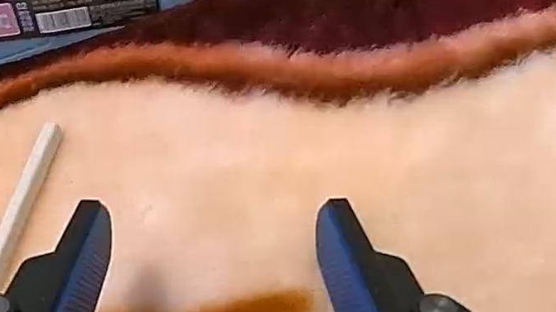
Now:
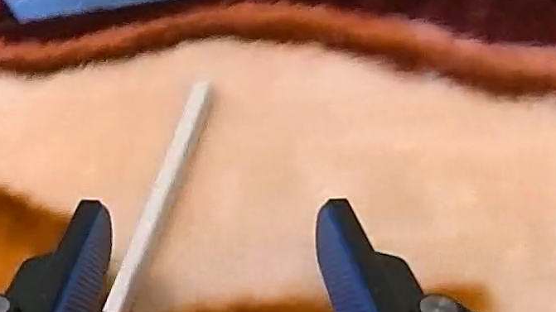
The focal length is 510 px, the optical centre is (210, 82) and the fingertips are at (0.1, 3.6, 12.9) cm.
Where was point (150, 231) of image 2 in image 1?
out of view
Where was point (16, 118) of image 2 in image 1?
out of view
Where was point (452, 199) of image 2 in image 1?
[272, 210]
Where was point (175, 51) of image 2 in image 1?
[35, 100]
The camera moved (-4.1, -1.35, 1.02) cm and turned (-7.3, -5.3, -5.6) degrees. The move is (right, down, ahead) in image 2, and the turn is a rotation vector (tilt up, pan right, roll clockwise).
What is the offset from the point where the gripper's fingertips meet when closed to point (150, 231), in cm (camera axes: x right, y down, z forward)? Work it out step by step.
Same point in image 1: out of view, so can't triangulate
Depth by eye: about 15.5 cm
Right of the camera: about -1.9 cm
Down from the camera: about 4.7 cm
Offset = (right, down, depth) - fingertips = (-1.9, 4.7, 15.5) - (0.1, 3.6, 12.9) = (-2.0, 1.1, 2.6) cm
Is that point where the fingertips would close? no
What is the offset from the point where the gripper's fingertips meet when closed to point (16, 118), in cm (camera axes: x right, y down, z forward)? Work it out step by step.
Same point in image 1: out of view, so can't triangulate
Depth by eye: about 21.4 cm
Right of the camera: about -8.6 cm
Down from the camera: about 1.6 cm
Offset = (right, down, depth) - fingertips = (-8.6, 1.6, 21.4) - (0.1, 3.6, 12.9) = (-8.7, -2.0, 8.5) cm
Is that point where the fingertips would close? no
